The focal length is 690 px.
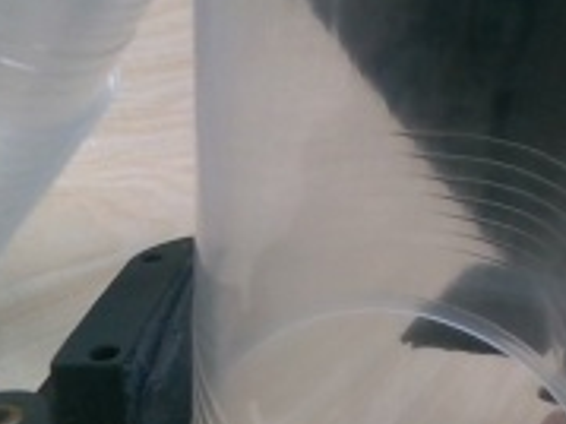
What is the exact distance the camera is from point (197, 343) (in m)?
0.08

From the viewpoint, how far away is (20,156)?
15.2cm

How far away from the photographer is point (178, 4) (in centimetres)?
41.1

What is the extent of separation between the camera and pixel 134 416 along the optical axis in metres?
0.07

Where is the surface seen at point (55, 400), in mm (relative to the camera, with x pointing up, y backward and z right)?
(-20, -72, -24)

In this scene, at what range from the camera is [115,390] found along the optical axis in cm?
7.0

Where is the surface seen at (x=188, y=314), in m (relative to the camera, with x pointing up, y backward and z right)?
(-0.012, -0.083, -0.011)

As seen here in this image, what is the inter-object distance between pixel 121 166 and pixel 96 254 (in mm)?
51

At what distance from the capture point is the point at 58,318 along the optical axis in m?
0.23

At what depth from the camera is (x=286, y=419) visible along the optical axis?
0.243 feet

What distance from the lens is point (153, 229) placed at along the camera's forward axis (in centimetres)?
28.3

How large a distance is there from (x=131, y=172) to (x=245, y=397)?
0.23 metres

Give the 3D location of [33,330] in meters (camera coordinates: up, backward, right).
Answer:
(-0.038, -0.220, -0.079)

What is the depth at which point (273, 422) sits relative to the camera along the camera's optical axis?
7.5 centimetres
